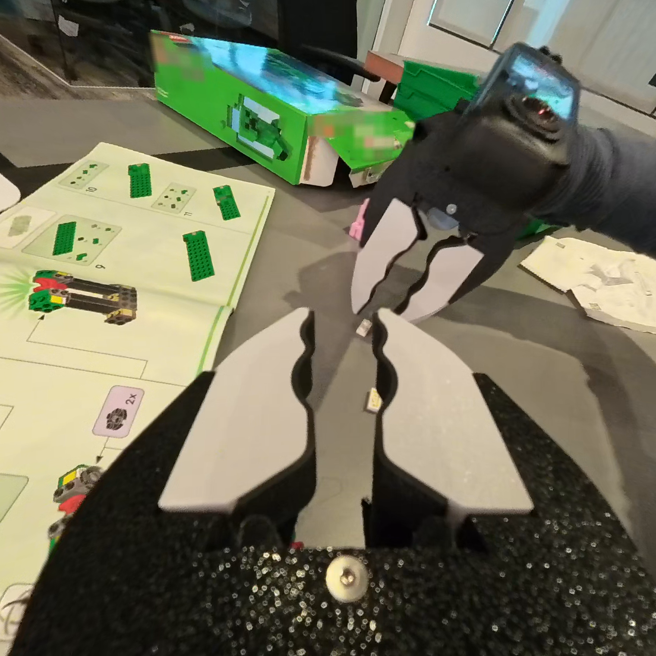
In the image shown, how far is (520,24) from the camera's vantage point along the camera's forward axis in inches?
124.93

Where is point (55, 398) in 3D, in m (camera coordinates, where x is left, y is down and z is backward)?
(0.135, 0.036, -0.179)

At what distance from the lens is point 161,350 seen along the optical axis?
204 mm

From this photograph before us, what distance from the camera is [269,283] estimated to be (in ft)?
0.955

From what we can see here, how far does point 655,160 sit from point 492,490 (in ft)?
0.971

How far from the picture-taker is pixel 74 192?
12.04 inches

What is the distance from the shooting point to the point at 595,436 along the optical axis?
258 millimetres

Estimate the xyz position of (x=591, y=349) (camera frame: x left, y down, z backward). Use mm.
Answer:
(-269, 24, -342)

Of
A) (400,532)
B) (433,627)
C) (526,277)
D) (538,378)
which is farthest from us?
(526,277)

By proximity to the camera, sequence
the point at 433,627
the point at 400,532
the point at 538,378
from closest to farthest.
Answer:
the point at 433,627 → the point at 400,532 → the point at 538,378

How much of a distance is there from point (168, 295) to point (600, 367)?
386 millimetres

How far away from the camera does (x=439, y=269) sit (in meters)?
0.233

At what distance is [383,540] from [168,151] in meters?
0.437

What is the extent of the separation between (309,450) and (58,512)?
145 mm

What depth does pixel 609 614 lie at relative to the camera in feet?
0.153

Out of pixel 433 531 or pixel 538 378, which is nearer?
pixel 433 531

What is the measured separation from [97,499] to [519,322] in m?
0.367

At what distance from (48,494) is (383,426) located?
16.1 cm

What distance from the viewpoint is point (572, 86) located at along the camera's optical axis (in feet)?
0.470

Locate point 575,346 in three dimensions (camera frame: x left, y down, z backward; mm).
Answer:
(-250, 20, -338)

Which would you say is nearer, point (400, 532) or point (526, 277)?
point (400, 532)

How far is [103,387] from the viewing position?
0.187 m
